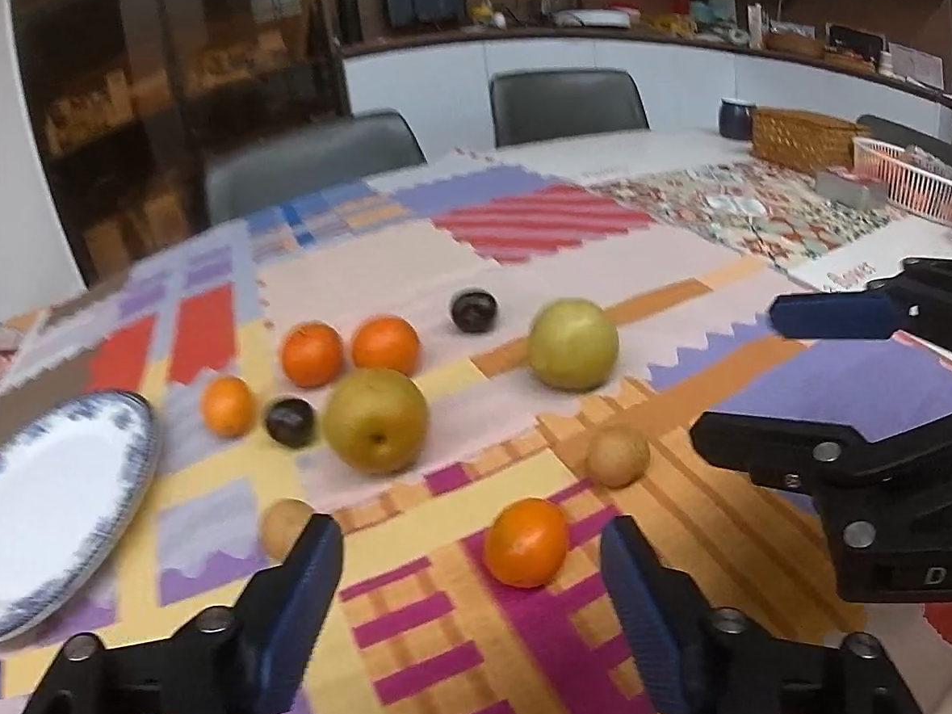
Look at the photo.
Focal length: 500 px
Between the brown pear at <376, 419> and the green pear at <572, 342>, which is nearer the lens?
The brown pear.
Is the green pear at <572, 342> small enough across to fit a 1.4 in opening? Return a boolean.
False
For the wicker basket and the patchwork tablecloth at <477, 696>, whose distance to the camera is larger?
The wicker basket.
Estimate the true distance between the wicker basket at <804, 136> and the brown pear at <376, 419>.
Approximately 32.1 in.
